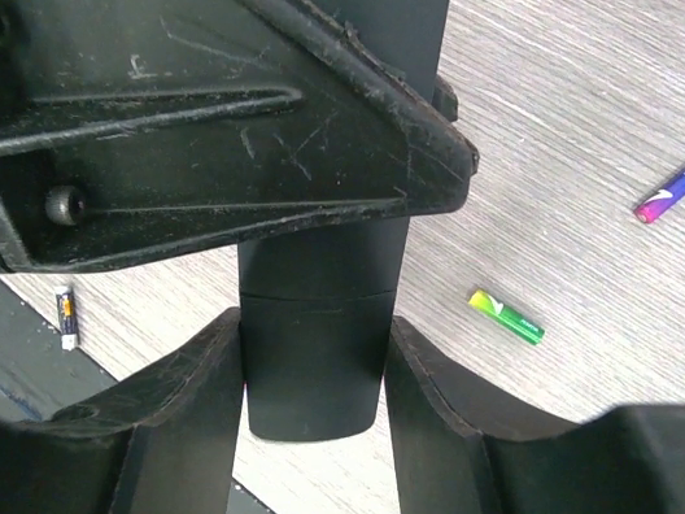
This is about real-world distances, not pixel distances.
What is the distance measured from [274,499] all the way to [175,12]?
305 mm

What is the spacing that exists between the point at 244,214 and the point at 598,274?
0.247 m

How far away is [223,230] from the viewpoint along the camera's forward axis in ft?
0.297

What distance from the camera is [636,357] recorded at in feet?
0.910

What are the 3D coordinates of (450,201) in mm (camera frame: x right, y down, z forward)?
(20, -10, 96)

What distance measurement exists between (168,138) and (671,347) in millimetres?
288

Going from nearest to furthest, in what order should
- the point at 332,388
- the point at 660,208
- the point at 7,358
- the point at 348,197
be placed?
the point at 348,197, the point at 332,388, the point at 660,208, the point at 7,358

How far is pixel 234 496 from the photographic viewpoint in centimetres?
31.8

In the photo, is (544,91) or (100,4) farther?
(544,91)

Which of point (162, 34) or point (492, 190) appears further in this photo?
point (492, 190)

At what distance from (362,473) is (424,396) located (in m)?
0.238

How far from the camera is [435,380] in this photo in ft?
0.306

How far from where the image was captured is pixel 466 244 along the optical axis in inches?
11.56

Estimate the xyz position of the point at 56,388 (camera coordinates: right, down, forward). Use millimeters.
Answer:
(-197, 91, 340)

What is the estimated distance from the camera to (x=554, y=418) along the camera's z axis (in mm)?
76

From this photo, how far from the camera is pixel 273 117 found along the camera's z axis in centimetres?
8.3

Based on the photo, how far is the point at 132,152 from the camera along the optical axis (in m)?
0.085

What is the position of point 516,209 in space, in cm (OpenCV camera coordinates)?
(9.8, -2.7, 28.9)

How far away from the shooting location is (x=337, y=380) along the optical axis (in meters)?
0.134

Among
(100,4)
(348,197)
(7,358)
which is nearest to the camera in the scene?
(100,4)

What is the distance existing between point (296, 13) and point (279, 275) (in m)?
0.056

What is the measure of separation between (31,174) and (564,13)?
0.294 m

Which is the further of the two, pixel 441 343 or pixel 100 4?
pixel 441 343
